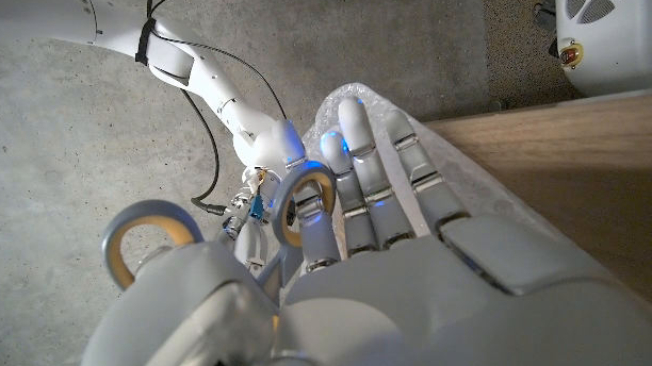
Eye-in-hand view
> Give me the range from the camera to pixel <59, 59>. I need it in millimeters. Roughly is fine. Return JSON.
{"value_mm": 705}
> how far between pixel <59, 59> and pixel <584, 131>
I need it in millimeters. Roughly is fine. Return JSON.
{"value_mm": 1157}
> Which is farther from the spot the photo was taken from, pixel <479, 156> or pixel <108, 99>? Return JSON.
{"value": "pixel <108, 99>"}
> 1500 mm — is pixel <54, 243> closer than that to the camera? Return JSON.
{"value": true}
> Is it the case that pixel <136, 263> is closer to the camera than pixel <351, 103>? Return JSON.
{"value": false}
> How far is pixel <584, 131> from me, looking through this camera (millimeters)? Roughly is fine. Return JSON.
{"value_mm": 107}
